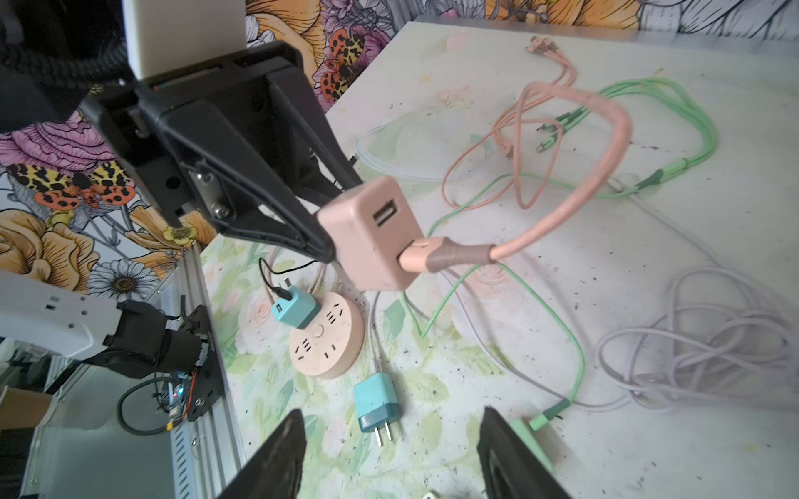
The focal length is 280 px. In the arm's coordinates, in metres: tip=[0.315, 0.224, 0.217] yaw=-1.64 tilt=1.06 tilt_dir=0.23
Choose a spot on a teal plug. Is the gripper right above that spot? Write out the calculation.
Teal plug: at (295, 310)
Spot straight below the gripper: (493, 429)
Gap right in the image ≈ -0.204 m
Gap up in the image ≈ 0.122 m
Image right, in the arm's axes = (cos(yaw), sin(yaw)) = (cos(-1.64), sin(-1.64)) = (-0.069, -0.998)
Image up, in the arm's axes = (-sin(yaw), cos(yaw)) = (0.998, -0.069)
Move = gap right × image right + gap up × image up = -0.204 × (-0.069, -0.998) + 0.122 × (0.998, -0.069) = (0.136, 0.195) m
Target = tip + move = (0.315, 0.224) + (0.136, 0.195) = (0.451, 0.419) m
Distance to move = √(0.136² + 0.195²) = 0.238 m
Lined up (within 0.02 m)? 0.238 ≥ 0.02, so no
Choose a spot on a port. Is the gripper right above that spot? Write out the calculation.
Port: at (387, 212)
Spot straight below the gripper: (493, 429)
Gap right in the image ≈ 0.009 m (as if seen from straight overhead; perspective puts the point's pixel left of the landing spot)
Gap up in the image ≈ 0.067 m
Image right, in the arm's axes = (cos(yaw), sin(yaw)) = (cos(-1.64), sin(-1.64)) = (-0.069, -0.998)
Image up, in the arm's axes = (-sin(yaw), cos(yaw)) = (0.998, -0.069)
Move = gap right × image right + gap up × image up = 0.009 × (-0.069, -0.998) + 0.067 × (0.998, -0.069) = (0.066, -0.014) m
Target = tip + move = (0.315, 0.224) + (0.066, -0.014) = (0.381, 0.210) m
Distance to move = √(0.066² + (-0.014)²) = 0.067 m
Lined up (within 0.02 m)? 0.067 ≥ 0.02, so no
